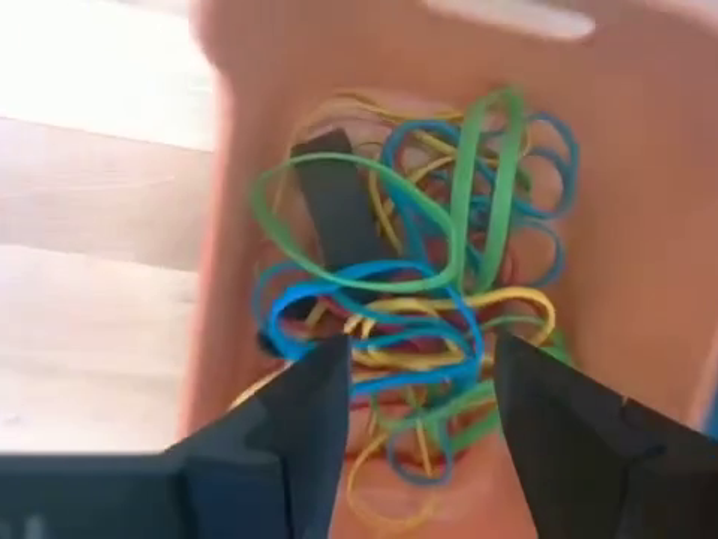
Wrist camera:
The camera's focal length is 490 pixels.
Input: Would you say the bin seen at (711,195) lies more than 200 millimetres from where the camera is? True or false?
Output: False
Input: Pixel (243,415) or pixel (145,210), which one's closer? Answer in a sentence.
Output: Pixel (243,415) is the nearer one.
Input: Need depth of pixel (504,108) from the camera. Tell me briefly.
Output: About 174 millimetres from the camera.
